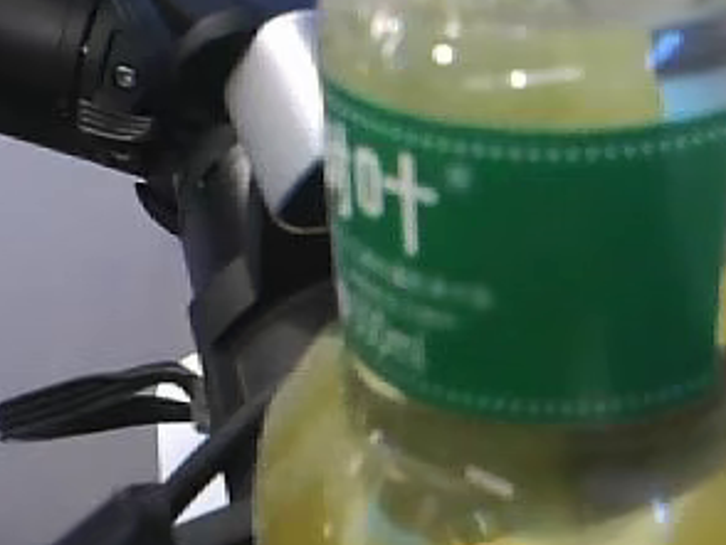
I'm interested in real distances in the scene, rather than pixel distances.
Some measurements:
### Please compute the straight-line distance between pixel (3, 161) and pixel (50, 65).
0.93 m

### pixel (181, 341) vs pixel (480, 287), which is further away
Pixel (181, 341)

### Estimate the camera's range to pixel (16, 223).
1.24 m

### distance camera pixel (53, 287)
1.28 m

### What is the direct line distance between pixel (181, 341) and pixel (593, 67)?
1.27 m

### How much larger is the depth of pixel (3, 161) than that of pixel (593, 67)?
1.12 m

